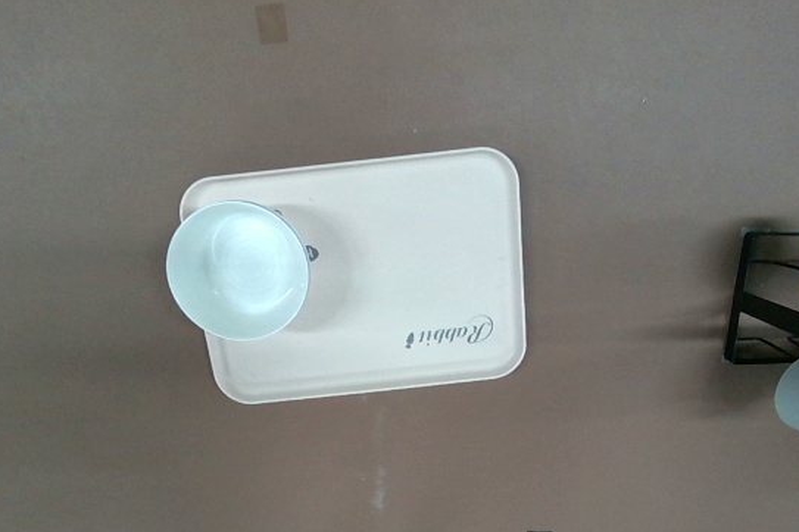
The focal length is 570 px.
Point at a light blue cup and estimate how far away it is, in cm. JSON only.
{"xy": [236, 257], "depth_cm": 51.9}
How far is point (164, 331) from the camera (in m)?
0.557
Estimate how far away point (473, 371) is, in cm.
57.2
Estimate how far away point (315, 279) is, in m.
0.542
